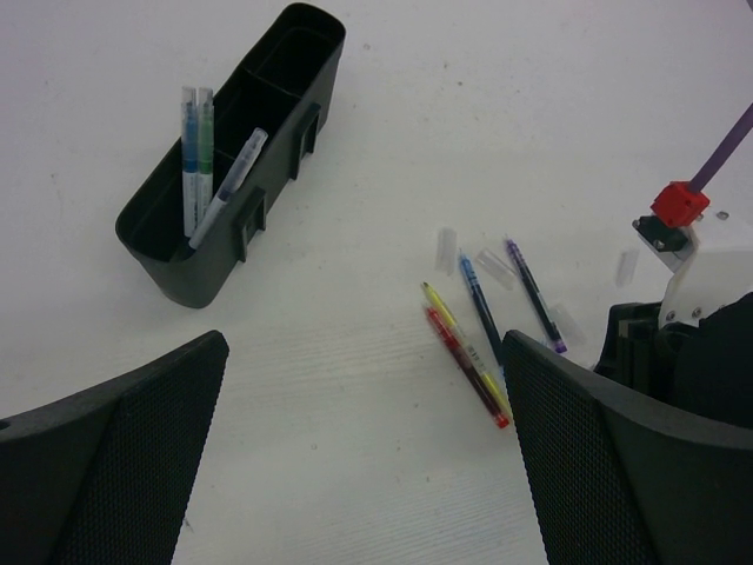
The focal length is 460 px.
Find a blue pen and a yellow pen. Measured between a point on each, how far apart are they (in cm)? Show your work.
Blue pen: pixel (190, 120), depth ≈ 28.1 cm
Yellow pen: pixel (432, 297), depth ≈ 40.3 cm
Offset in the image plane ≈ 19.7 cm
Depth offset = 40.3 - 28.1 = 12.2 cm
Distance = √(offset in the image plane² + depth offset²) = √(19.7² + 12.2²) = 23.2 cm
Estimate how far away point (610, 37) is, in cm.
59.3
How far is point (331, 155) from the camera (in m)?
0.43
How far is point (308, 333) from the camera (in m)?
0.37
